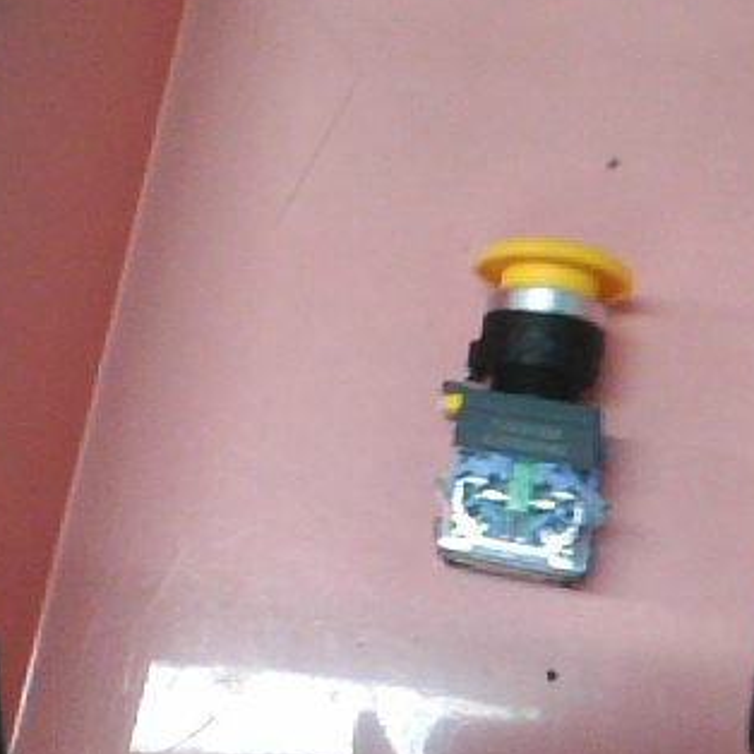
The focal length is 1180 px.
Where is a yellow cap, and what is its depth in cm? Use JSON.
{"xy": [527, 262], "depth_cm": 28.6}
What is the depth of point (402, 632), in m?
0.29
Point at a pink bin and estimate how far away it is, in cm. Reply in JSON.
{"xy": [270, 61], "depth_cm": 35.5}
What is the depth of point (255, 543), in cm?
30.3
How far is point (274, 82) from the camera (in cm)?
35.2
